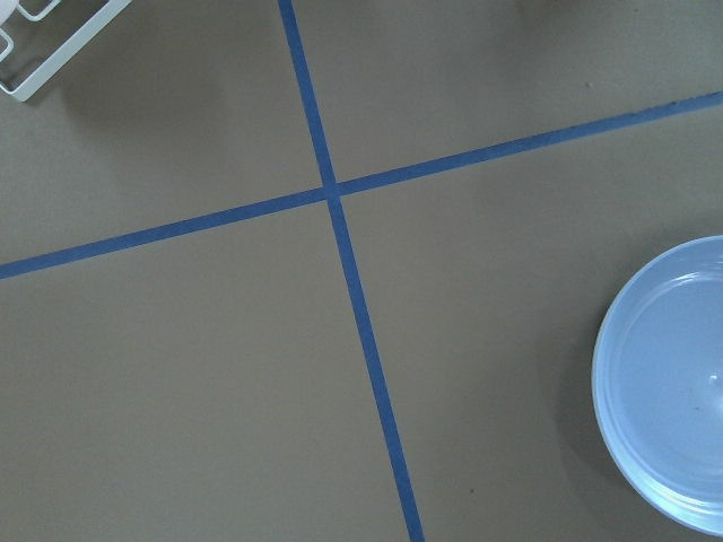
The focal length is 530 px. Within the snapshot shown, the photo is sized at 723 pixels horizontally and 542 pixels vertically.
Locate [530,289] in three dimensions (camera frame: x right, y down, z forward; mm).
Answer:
(122, 11, 380)

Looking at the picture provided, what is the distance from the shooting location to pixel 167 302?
0.374m

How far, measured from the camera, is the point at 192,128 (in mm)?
386

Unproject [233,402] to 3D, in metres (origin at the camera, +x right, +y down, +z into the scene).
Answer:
(-0.090, 0.090, 0.369)

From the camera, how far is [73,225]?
0.378 meters

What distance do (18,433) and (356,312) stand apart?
0.250m

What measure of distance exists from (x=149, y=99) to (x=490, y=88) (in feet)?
0.829

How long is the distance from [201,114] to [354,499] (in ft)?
0.974

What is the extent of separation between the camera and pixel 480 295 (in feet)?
1.242

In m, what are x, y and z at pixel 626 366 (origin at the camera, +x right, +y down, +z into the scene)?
(0.188, 0.066, 0.374)

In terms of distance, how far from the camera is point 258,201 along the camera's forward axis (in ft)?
1.252

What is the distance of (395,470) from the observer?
0.367 m

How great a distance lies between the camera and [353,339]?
37.4 cm

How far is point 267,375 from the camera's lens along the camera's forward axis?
37.1 centimetres

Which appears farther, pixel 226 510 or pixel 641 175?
pixel 641 175

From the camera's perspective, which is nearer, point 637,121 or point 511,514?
point 511,514

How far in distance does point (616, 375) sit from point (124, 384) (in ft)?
1.137

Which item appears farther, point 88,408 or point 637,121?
point 637,121

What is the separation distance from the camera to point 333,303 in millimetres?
376

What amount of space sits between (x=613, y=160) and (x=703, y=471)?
230 millimetres

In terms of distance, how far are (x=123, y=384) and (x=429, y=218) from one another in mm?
247
